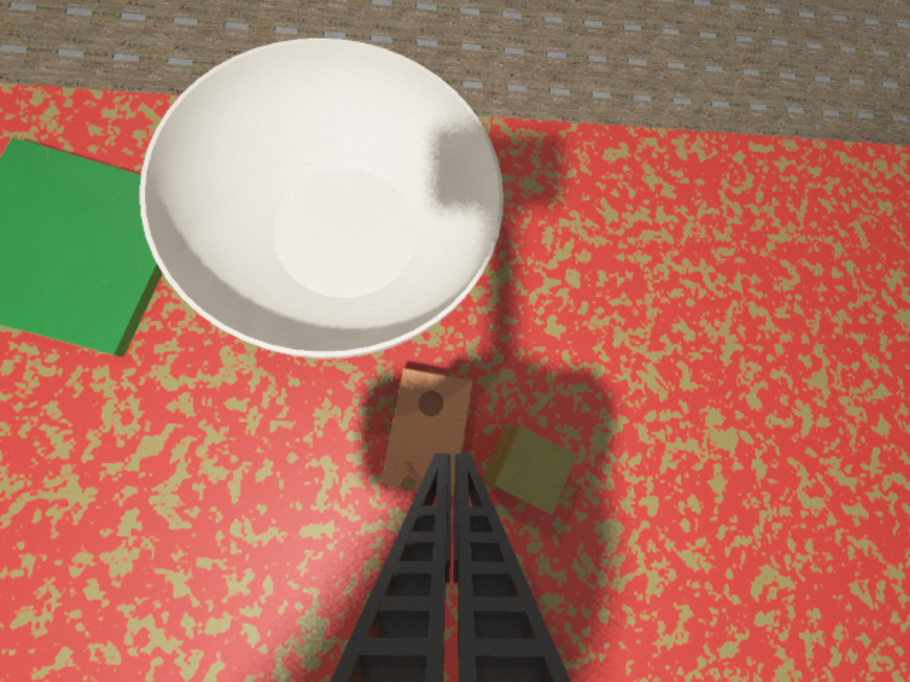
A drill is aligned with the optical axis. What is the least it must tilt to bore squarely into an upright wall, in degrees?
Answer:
76°.
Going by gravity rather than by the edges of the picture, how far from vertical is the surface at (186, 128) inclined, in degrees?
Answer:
11°.
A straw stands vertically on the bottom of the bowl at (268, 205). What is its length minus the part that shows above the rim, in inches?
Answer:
2.0 inches.
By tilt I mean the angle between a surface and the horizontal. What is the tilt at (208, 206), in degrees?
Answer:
43°.
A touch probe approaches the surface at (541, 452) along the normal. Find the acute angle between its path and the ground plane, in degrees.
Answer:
90°.
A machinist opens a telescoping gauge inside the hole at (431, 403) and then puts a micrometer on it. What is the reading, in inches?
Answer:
0.6 inches.
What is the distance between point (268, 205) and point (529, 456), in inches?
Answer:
8.4 inches.
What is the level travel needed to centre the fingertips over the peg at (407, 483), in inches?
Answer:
0.7 inches.
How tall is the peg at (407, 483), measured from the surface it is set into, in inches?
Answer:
2.7 inches.
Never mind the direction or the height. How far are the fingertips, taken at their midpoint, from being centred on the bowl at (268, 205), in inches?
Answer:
5.7 inches.
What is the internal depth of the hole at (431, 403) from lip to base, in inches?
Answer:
0.3 inches.
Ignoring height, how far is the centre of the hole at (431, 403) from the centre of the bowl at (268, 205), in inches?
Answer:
4.7 inches.
